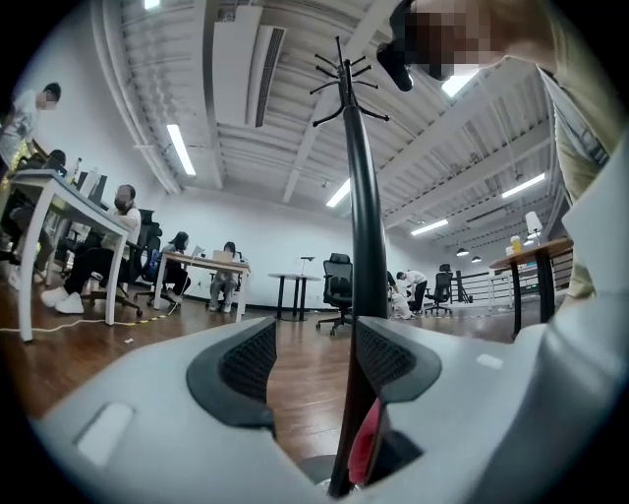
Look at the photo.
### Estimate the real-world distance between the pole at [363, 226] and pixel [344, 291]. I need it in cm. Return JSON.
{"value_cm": 213}

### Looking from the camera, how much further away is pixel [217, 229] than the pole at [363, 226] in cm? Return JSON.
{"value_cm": 277}

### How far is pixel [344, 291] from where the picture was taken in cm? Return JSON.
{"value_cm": 219}

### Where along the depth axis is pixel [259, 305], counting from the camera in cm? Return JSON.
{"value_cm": 298}

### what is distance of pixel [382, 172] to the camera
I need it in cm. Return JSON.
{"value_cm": 268}

